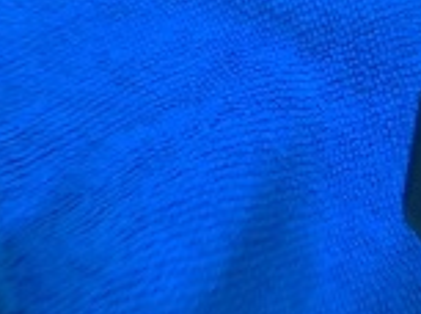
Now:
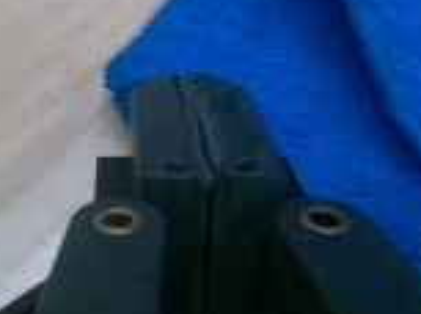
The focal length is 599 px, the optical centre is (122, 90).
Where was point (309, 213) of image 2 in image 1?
on the gripper
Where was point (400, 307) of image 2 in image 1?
on the gripper
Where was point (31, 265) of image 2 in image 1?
out of view
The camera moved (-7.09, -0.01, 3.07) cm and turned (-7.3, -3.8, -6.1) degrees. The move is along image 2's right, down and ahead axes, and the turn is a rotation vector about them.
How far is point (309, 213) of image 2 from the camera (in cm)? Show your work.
Match in image 1: it moves with the camera, so can't triangulate
Depth by eye ≈ 7.2 cm
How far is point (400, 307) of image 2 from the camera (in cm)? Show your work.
Match in image 1: it moves with the camera, so can't triangulate
Depth by eye ≈ 5.7 cm
